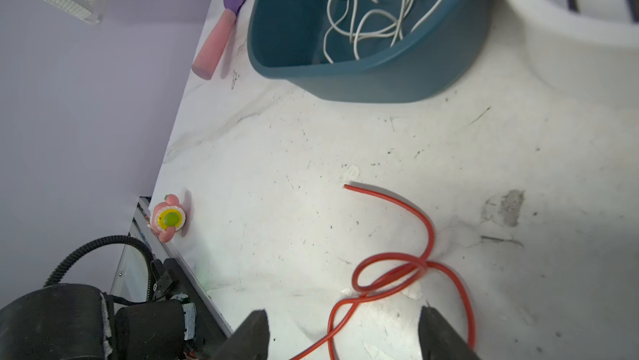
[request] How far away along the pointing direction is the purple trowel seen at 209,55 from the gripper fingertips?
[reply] The purple trowel seen at 209,55 is 30 centimeters ahead.
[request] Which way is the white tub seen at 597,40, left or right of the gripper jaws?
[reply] Right, that's it.
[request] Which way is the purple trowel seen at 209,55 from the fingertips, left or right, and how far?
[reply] Something like 17 centimeters left.
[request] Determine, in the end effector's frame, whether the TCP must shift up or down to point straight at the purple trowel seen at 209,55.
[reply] You'd move up.
